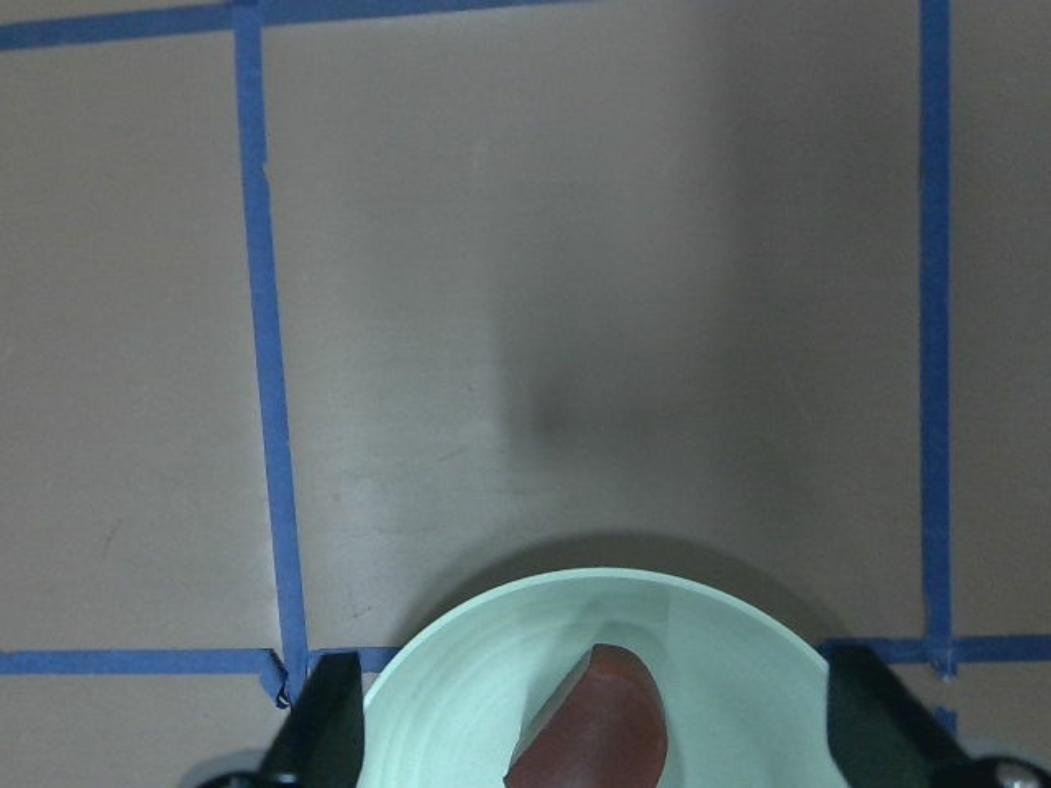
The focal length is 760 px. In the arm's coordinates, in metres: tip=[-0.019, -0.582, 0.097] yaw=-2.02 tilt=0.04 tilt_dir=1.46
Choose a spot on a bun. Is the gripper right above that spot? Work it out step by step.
Bun: pixel (592, 729)
Spot straight below the gripper: (579, 526)
Offset right in the picture ≈ 0.002 m
Offset up in the picture ≈ -0.048 m
Picture right, in the arm's axes = (cos(yaw), sin(yaw)) = (cos(-2.02), sin(-2.02)) = (-0.434, -0.901)
Picture up, in the arm's axes = (-sin(yaw), cos(yaw)) = (0.901, -0.434)
Move = offset right × picture right + offset up × picture up = 0.002 × (-0.434, -0.901) + (-0.048) × (0.901, -0.434) = (-0.044, 0.019) m
New position = tip + move = (-0.019, -0.582) + (-0.044, 0.019) = (-0.063, -0.563) m
Length of the move = √((-0.044)² + 0.019²) = 0.048 m
Lined up (within 0.02 m)? 0.048 ≥ 0.02, so no
